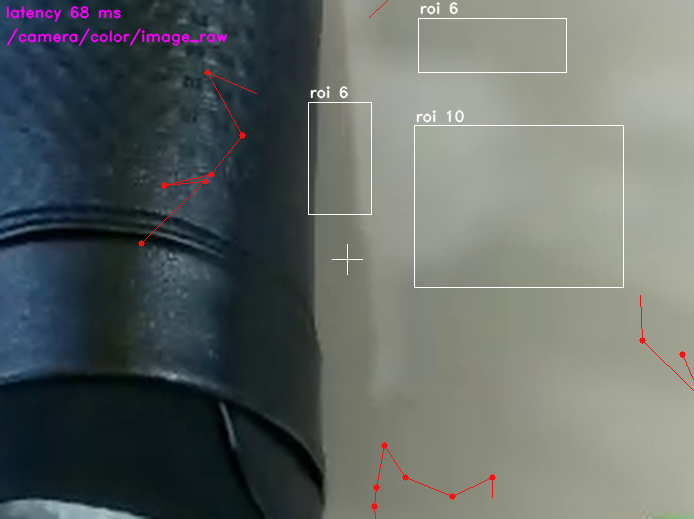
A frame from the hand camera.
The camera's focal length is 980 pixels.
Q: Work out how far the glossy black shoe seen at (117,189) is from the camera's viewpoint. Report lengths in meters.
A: around 0.142 m
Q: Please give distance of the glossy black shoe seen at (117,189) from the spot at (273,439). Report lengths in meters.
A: around 0.044 m
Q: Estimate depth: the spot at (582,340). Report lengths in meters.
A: around 0.219 m
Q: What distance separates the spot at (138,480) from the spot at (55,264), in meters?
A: around 0.033 m
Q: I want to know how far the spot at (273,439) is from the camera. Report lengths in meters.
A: around 0.145 m
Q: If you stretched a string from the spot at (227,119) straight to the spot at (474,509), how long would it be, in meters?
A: around 0.123 m
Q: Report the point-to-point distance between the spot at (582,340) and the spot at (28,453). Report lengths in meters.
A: around 0.134 m
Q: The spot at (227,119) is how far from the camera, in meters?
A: around 0.153 m
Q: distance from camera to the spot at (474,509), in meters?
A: around 0.229 m
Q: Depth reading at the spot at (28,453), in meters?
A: around 0.126 m
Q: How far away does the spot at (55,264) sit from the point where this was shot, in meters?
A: around 0.137 m
